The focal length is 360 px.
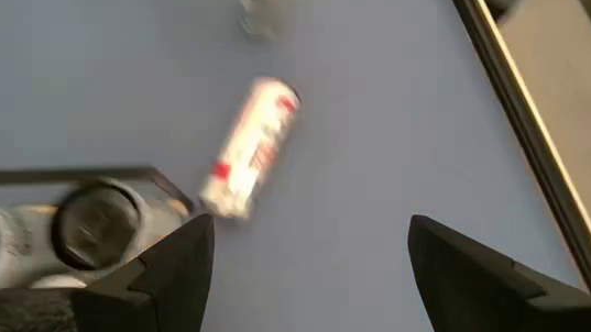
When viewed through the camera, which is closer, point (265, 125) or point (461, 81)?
point (265, 125)

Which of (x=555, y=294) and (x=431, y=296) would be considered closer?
(x=555, y=294)

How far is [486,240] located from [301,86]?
0.293 m

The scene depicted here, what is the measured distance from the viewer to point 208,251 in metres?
0.093

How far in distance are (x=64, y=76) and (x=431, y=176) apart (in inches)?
18.19

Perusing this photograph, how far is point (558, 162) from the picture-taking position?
455mm

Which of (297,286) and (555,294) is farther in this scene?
(297,286)

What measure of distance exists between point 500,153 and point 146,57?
0.459 meters

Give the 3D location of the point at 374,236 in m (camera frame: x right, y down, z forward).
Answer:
(0.092, 0.083, 0.417)

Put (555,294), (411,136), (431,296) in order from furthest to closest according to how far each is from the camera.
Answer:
(411,136) → (431,296) → (555,294)

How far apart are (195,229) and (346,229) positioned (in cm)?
34.1

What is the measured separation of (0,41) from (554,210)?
71.1 cm

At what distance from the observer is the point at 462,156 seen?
1.480 feet

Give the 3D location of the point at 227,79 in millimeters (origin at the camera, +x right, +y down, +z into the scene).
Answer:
(-85, -107, 436)

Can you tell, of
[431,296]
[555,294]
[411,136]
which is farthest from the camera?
[411,136]

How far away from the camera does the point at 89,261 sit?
195 millimetres

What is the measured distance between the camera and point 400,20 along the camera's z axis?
0.483m

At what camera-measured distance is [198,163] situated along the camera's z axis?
411 mm

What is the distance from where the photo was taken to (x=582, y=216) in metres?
0.444

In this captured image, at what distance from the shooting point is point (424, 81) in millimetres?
468

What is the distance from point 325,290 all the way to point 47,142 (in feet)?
1.180

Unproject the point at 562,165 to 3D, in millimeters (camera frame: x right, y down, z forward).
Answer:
(337, -1, 455)

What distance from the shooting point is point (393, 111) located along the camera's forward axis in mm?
454
